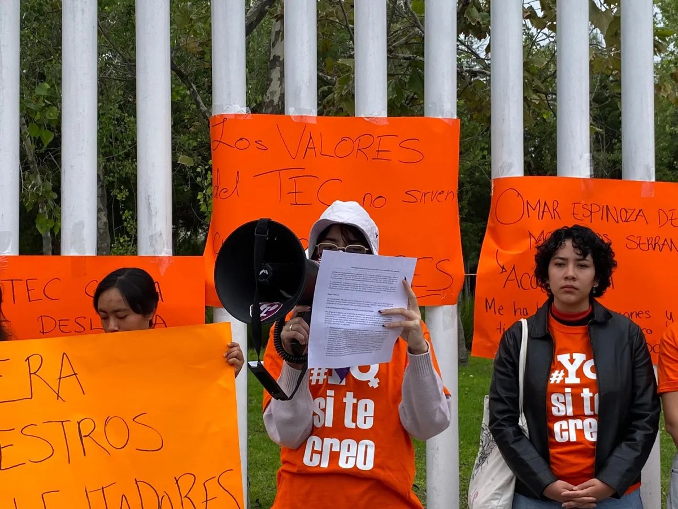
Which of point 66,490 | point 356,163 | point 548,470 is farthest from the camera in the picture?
point 356,163

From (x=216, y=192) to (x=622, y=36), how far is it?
1969mm

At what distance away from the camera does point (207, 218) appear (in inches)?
259

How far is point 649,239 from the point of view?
3.40 meters

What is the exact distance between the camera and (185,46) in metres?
6.13

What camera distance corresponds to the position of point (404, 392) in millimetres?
2223

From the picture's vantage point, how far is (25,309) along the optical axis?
301 cm

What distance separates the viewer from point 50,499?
2.19 metres

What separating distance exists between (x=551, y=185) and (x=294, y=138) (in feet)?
3.67

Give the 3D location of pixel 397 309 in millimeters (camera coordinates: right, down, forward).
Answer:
(158, 149, 2113)

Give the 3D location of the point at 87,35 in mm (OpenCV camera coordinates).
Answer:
(-1014, -882, 3156)

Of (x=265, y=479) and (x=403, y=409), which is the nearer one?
(x=403, y=409)

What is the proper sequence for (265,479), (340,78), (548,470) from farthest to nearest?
(265,479) > (340,78) > (548,470)

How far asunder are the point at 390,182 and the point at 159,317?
1085 mm

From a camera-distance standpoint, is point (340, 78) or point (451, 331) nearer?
point (451, 331)

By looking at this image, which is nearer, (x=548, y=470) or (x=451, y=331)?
(x=548, y=470)

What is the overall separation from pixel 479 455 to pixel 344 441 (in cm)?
85

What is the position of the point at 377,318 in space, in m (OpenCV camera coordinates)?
(0.10, 0.17, 2.12)

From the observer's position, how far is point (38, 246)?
691 inches

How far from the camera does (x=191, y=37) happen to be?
6.61 metres

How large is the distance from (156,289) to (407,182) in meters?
1.11

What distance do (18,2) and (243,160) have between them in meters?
1.14

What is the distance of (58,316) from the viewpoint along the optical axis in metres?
3.04
